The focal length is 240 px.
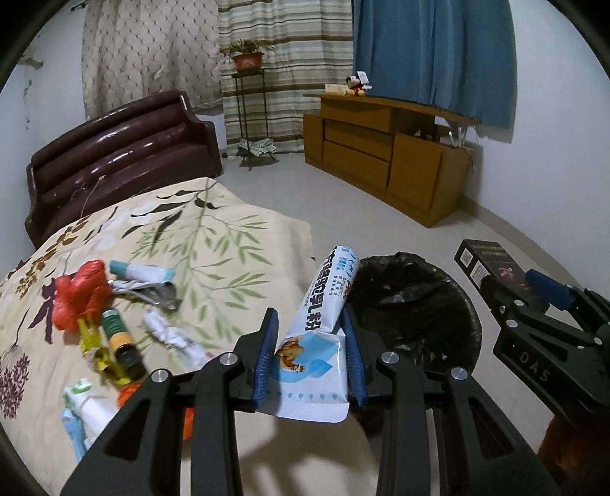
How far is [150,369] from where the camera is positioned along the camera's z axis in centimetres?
13.1

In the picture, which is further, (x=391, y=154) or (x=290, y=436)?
(x=391, y=154)

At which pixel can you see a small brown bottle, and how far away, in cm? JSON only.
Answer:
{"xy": [119, 339], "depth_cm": 12.6}

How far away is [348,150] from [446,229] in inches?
34.24

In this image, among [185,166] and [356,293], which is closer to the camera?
[356,293]

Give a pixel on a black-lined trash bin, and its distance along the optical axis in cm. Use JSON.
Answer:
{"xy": [415, 300], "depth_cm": 35.3}

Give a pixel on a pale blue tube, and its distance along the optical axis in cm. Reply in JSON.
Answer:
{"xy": [142, 271], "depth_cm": 19.3}

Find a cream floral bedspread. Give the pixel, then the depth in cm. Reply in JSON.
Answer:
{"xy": [213, 245], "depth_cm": 23.5}

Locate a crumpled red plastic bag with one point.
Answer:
(81, 293)

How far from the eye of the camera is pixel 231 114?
2050 mm

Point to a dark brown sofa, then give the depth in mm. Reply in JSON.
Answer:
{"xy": [122, 152], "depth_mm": 1494}

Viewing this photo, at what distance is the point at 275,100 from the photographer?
76.00 inches

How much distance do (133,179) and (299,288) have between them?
6.044 feet

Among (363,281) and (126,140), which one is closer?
(363,281)

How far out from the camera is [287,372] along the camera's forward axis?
0.09 meters

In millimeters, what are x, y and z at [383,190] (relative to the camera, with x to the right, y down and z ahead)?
(492, -433, 1444)

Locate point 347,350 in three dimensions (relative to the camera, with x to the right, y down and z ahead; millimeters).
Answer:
(16, 39, 90)

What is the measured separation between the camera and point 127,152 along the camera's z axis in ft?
4.94

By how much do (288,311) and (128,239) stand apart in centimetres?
25.1

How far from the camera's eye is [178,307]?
17.4 cm

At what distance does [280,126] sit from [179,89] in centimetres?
123.4

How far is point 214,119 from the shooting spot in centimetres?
211.9

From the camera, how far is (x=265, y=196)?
5.278 ft
